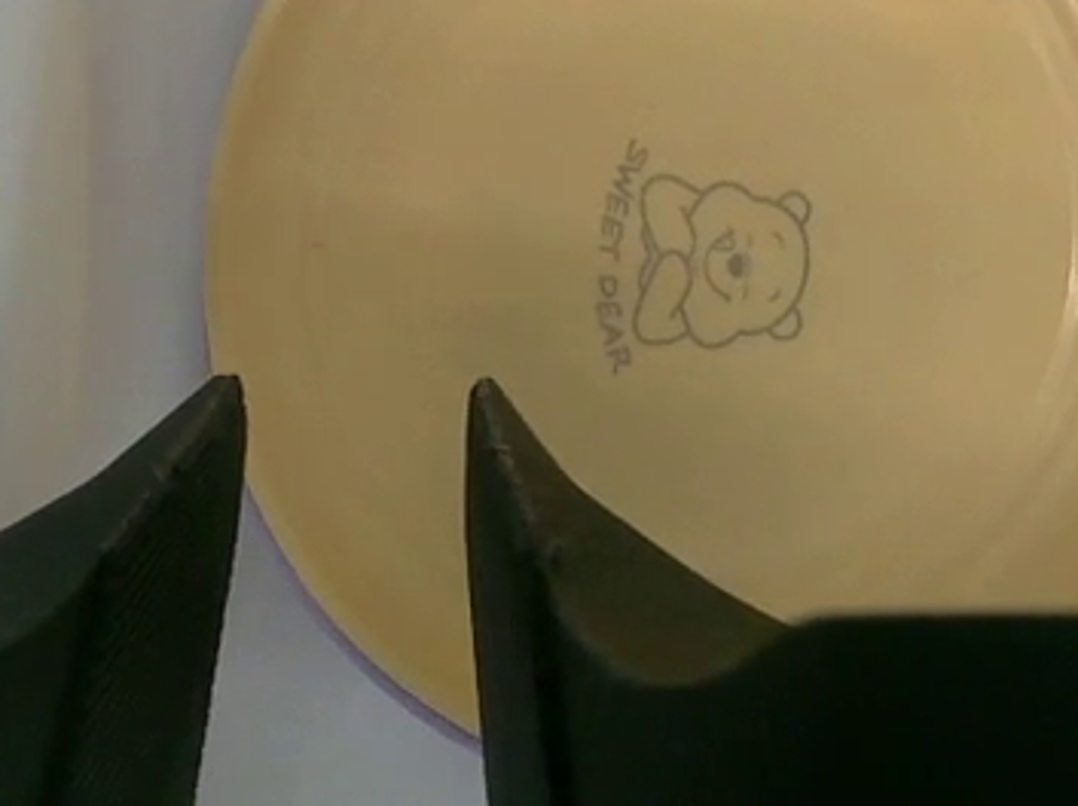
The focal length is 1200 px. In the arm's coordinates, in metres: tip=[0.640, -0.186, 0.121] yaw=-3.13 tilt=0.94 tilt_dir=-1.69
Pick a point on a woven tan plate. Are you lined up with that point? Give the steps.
Woven tan plate: at (746, 83)
Spot straight below the gripper: (293, 369)
Offset right in the image ≈ 0.094 m
Offset up in the image ≈ 0.059 m
Image right, in the arm's axes = (cos(yaw), sin(yaw)) = (cos(-3.13), sin(-3.13)) = (-1.000, -0.012)
Image up, in the arm's axes = (-sin(yaw), cos(yaw)) = (0.012, -1.000)
Move = offset right · image right + offset up · image up = 0.094 · (-1.000, -0.012) + 0.059 · (0.012, -1.000) = (-0.093, -0.060) m
New position = tip + move = (0.640, -0.186) + (-0.093, -0.060) = (0.547, -0.246) m
Length of the move = √((-0.093)² + (-0.060)²) = 0.111 m
Lined up (within 0.02 m)? 0.111 ≥ 0.02, so no
